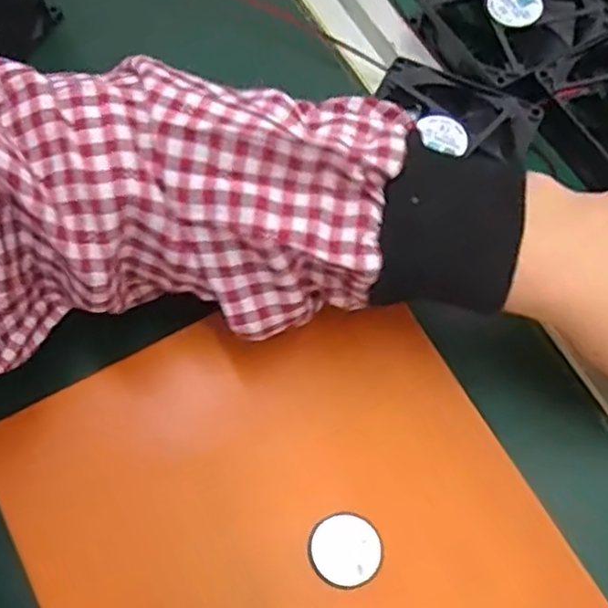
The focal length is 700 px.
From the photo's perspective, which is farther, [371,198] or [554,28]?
[554,28]

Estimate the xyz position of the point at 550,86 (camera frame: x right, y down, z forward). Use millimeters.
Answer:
(123, -108, 381)

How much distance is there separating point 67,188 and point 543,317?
0.576 feet

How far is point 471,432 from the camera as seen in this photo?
0.307 metres

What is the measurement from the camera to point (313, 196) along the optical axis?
0.813ft

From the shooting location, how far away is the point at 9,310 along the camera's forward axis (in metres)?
0.261

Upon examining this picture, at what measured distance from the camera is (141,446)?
0.294 m

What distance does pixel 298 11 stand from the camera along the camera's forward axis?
0.428 meters

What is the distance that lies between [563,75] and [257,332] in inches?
8.88

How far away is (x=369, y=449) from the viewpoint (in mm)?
300

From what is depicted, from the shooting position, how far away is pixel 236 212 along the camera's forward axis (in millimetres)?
243

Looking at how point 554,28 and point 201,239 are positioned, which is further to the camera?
point 554,28

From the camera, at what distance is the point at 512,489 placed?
11.65 inches

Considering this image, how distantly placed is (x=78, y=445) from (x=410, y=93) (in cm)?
24.1

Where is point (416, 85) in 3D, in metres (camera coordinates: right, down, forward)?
(0.055, -0.110, 0.379)

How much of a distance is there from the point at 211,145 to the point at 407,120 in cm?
8.0

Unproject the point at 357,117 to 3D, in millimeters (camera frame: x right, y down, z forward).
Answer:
(18, -67, 268)

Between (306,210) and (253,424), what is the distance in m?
0.103

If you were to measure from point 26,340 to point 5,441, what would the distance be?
5.2 centimetres

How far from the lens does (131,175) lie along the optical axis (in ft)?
0.786
